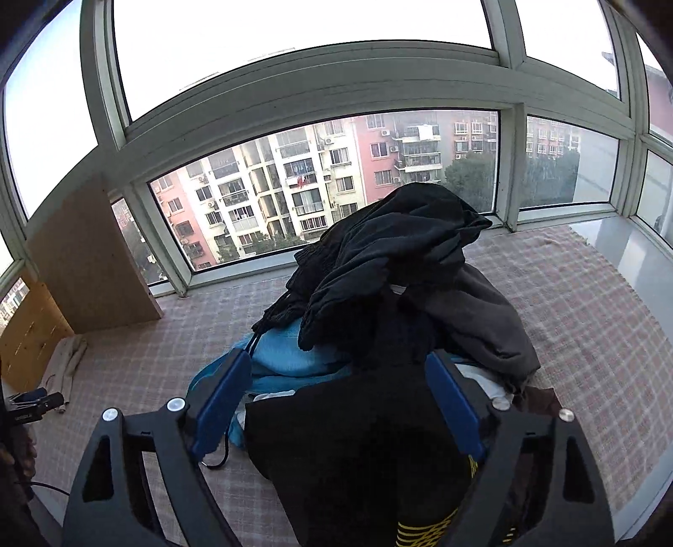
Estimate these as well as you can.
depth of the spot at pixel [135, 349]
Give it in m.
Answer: 0.479 m.
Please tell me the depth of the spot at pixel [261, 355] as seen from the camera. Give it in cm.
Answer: 29.7 cm.
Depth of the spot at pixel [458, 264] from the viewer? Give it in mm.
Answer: 287 mm.
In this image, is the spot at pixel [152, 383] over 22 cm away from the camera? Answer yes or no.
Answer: Yes.
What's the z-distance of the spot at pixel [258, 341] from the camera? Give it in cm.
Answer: 31.6 cm.
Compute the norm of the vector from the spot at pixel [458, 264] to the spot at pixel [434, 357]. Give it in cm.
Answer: 21.8 cm.
